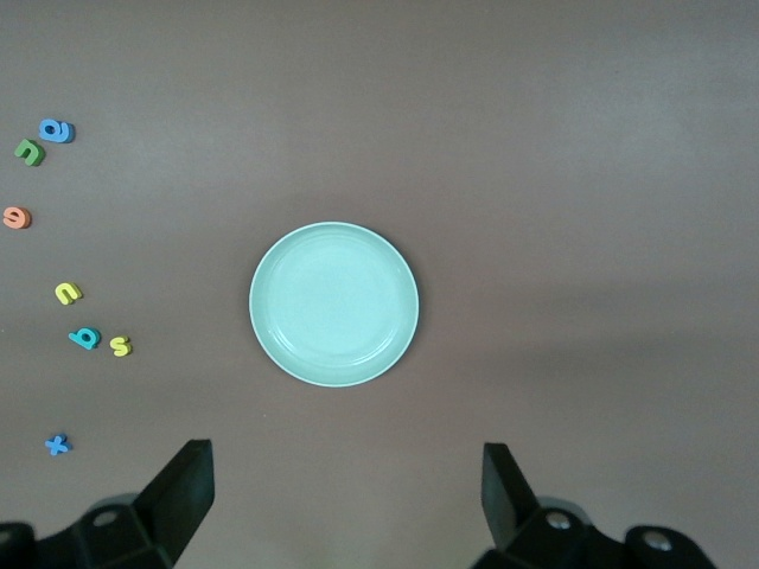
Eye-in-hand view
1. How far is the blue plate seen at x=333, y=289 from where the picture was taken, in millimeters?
The blue plate seen at x=333, y=289 sits about 554 millimetres away.
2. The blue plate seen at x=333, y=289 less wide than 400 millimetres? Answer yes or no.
Yes
